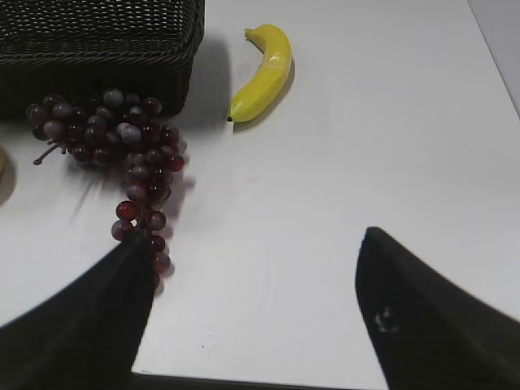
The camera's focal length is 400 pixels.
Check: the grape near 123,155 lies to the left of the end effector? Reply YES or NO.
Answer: YES
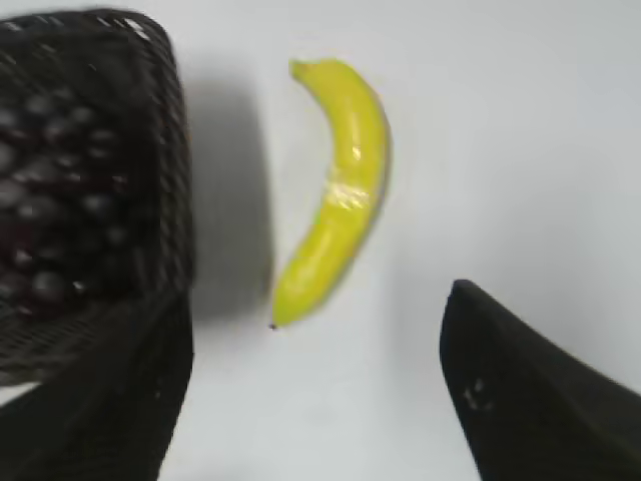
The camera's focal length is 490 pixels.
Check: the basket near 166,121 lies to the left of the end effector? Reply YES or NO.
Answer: YES
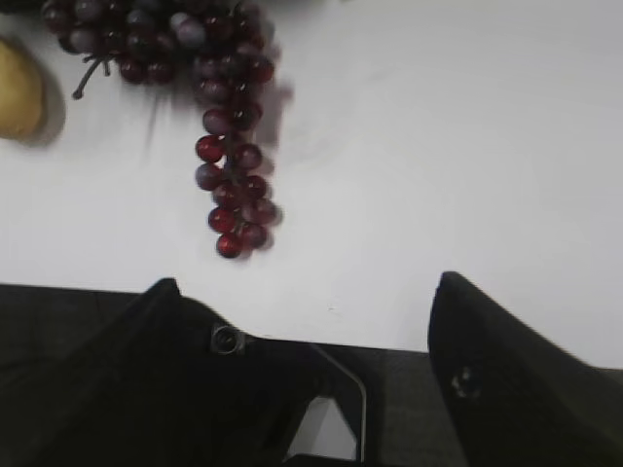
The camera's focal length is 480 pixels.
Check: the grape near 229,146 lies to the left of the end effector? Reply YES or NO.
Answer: YES
